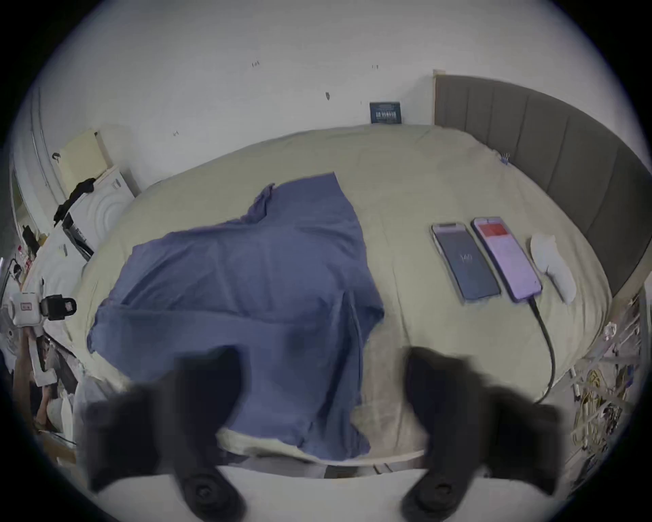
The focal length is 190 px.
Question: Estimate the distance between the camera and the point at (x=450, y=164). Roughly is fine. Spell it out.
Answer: forty-one centimetres

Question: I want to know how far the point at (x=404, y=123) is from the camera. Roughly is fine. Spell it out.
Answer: eighty-eight centimetres

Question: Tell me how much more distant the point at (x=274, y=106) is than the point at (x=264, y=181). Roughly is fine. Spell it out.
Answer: thirty-two centimetres

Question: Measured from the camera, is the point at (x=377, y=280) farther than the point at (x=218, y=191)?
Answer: no

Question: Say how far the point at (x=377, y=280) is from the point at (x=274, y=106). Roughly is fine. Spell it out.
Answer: one hundred eight centimetres

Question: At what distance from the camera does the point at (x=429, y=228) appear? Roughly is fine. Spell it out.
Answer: thirty centimetres

